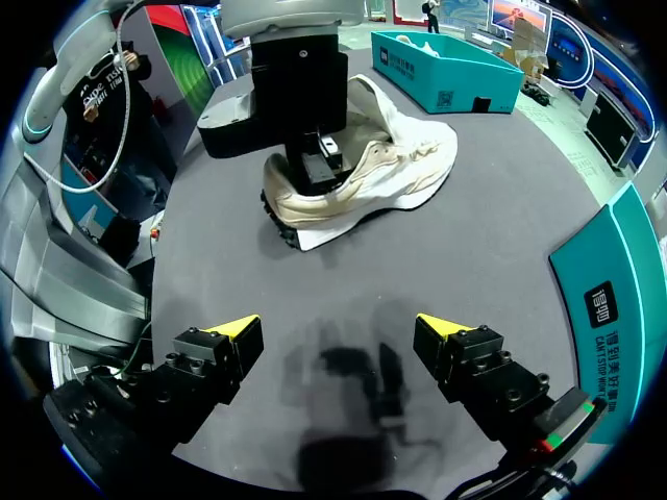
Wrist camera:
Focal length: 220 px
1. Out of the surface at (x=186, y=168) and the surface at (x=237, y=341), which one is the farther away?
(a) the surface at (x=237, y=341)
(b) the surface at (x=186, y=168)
(b) the surface at (x=186, y=168)
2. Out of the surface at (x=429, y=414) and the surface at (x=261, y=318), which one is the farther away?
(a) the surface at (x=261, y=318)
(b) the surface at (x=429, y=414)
(a) the surface at (x=261, y=318)
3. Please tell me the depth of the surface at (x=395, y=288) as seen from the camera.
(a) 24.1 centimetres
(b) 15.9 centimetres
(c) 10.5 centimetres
(a) 24.1 centimetres
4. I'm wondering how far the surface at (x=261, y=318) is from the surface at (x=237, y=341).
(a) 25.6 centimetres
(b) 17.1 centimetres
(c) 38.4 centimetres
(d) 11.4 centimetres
(b) 17.1 centimetres
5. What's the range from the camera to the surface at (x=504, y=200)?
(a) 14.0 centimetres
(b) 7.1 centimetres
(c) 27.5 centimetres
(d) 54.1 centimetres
(c) 27.5 centimetres
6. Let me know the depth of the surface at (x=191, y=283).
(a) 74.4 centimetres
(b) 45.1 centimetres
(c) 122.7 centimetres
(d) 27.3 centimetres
(d) 27.3 centimetres
